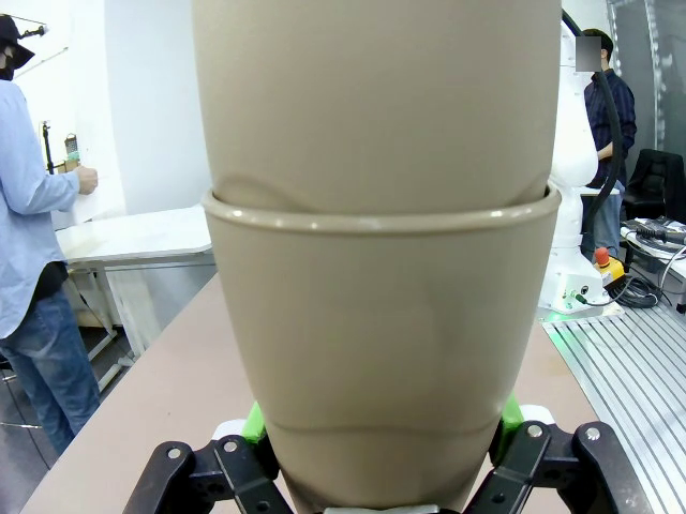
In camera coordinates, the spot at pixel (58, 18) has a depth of 101.0 inches.
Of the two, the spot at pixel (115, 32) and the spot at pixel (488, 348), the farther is the spot at pixel (115, 32).
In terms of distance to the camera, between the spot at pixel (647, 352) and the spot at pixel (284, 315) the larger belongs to the spot at pixel (647, 352).
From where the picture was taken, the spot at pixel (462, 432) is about 3.1 inches away.
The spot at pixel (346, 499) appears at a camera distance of 3.5 inches.
